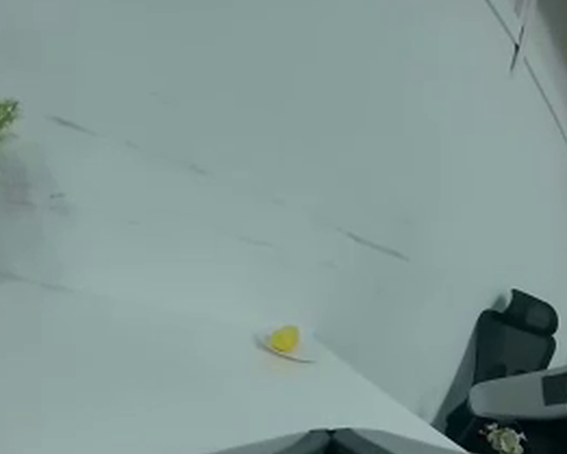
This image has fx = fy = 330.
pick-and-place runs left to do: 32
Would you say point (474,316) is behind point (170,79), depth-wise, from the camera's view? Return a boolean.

true

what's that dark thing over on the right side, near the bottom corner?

it's a black office chair with a headrest.

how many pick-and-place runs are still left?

32 runs

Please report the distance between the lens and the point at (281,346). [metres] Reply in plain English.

I'd say 0.706 m.

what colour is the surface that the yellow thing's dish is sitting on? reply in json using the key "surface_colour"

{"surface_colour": "white"}

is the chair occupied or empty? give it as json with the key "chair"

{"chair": "empty"}

